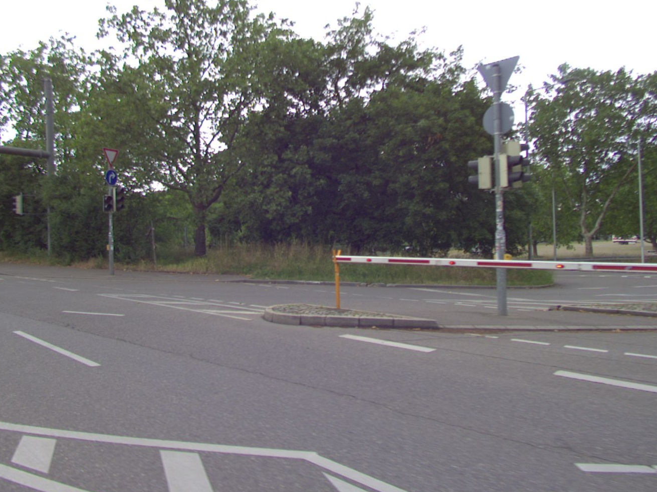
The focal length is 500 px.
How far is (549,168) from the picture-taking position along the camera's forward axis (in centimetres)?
3841

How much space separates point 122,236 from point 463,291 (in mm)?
13639

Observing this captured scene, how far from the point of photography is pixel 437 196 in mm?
19176

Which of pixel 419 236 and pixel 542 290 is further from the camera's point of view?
pixel 419 236

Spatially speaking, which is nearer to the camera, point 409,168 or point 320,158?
point 409,168

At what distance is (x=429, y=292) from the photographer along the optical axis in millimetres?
15394

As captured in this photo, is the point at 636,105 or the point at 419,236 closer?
the point at 419,236

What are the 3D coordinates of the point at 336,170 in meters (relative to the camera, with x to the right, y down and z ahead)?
(0.28, -3.08, 21.00)

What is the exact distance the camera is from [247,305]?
36.8 ft

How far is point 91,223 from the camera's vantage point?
21.3 metres

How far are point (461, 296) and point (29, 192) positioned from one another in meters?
21.9

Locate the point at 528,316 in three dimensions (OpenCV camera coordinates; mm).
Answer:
(3644, 1243, 9702)

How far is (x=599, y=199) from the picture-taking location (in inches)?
1660

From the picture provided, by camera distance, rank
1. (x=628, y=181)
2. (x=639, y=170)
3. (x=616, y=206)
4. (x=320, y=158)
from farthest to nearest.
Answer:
1. (x=616, y=206)
2. (x=628, y=181)
3. (x=639, y=170)
4. (x=320, y=158)

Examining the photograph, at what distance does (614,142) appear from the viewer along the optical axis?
39.3m

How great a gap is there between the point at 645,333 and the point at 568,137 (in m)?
39.0

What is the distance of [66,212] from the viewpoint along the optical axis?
21.6m

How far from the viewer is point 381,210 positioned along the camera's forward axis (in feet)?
66.0

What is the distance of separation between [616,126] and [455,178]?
22631mm

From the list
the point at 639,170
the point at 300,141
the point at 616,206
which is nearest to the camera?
the point at 300,141

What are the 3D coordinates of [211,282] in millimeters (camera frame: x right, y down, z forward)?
(-3891, 1184, 16343)

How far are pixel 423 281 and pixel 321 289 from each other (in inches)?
168

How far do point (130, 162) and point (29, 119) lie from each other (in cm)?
1859
